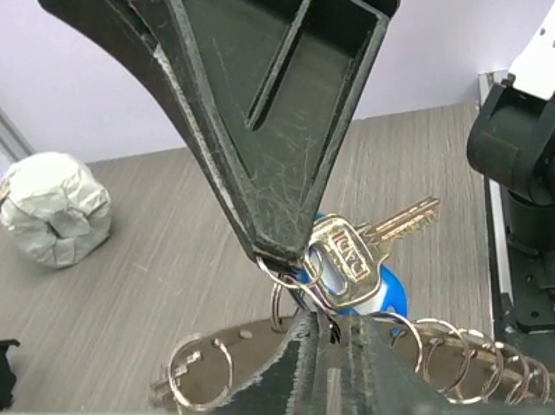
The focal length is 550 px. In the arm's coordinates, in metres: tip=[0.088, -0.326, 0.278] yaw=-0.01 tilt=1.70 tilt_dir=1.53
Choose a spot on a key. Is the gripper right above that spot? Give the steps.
Key: pixel (382, 235)
Spot straight below the gripper: (338, 327)
Error right in the image ~ 0.015 m
Error up in the image ~ 0.023 m
Image right, in the arm's axes = (cos(yaw), sin(yaw)) = (cos(-0.01), sin(-0.01)) = (1.000, -0.010)
Image up, in the arm's axes = (-sin(yaw), cos(yaw)) = (0.010, 1.000)
Move = error right * image right + error up * image up = 0.015 * (1.000, -0.010) + 0.023 * (0.010, 1.000) = (0.015, 0.023) m
Target = tip + move = (0.088, -0.326) + (0.015, 0.023) = (0.103, -0.303) m
Length of the move = sqrt(0.015**2 + 0.023**2) = 0.027 m
Lined up (within 0.02 m)? 0.027 >= 0.02, so no
